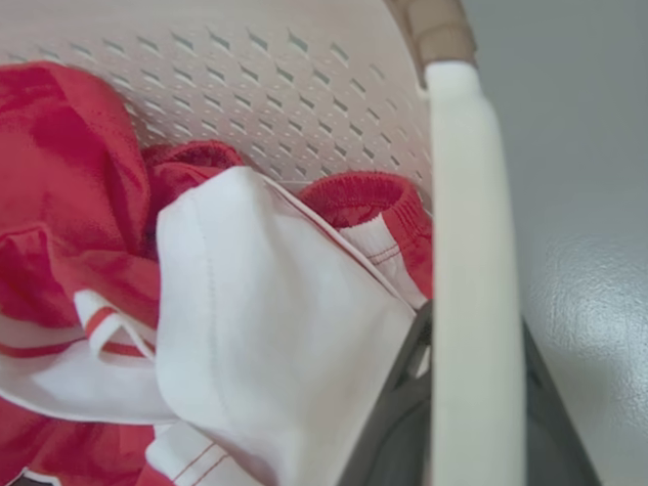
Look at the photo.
Prompt: I need to know which of the surface at (53, 382) and the surface at (91, 478) is farther from the camera.
1) the surface at (53, 382)
2) the surface at (91, 478)
Response: 2)

Prompt: For this image, determine the depth of the surface at (155, 247).
1) 0.355 m
2) 0.666 m
3) 0.189 m
Response: 3)

Prompt: What depth does the camera see the surface at (514, 101) at?
1) 0.213 m
2) 0.354 m
Response: 1)

Prompt: Tell me the distance between the camera and the surface at (371, 267).
1) 0.111 m
2) 0.188 m
Response: 2)

Prompt: Report the point-to-point distance between the surface at (155, 247) and the surface at (371, 267).
1) 0.009 m
2) 0.037 m
3) 0.074 m
4) 0.018 m
Response: 3)

Prompt: what is distance between the surface at (206, 265) and the surface at (91, 478)
1) 0.164 m
2) 0.257 m
3) 0.105 m
4) 0.401 m
Response: 3)

